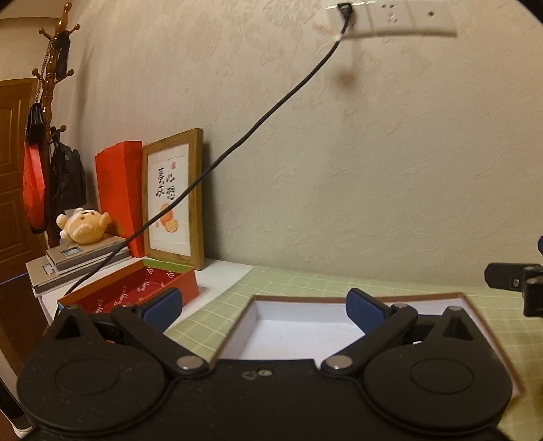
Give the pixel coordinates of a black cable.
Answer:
[269,113]

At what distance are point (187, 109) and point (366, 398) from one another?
718 millimetres

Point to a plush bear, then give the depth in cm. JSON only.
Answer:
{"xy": [84, 227], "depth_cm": 64.9}

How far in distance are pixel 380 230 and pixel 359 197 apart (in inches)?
3.05

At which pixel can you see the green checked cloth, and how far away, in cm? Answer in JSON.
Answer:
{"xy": [305, 281], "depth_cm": 48.9}

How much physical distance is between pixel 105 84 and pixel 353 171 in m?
1.089

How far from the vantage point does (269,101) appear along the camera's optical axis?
1.639ft

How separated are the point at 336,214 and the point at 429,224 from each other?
192mm

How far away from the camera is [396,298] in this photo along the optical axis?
32.4cm

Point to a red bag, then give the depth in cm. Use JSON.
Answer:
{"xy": [119, 189], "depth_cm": 69.9}

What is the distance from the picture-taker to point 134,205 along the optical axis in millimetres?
703

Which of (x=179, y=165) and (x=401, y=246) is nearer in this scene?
(x=401, y=246)

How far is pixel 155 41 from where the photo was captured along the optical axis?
2.011ft

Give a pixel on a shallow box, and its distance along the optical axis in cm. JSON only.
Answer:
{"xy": [250, 322], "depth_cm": 35.3}

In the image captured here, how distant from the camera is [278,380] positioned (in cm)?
5.5

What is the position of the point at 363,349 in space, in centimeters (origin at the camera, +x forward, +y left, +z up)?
(6.6, -2.9, -3.6)

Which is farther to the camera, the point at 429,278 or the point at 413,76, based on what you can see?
the point at 429,278

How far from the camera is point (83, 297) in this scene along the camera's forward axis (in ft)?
1.300

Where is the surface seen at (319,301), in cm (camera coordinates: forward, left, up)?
(35.5, -7.6, -10.6)

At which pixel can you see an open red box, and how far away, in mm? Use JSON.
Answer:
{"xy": [136, 291], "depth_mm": 503}

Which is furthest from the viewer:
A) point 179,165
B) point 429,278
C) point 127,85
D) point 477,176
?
point 127,85

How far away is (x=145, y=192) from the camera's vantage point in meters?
0.707

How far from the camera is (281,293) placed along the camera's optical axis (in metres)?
0.455
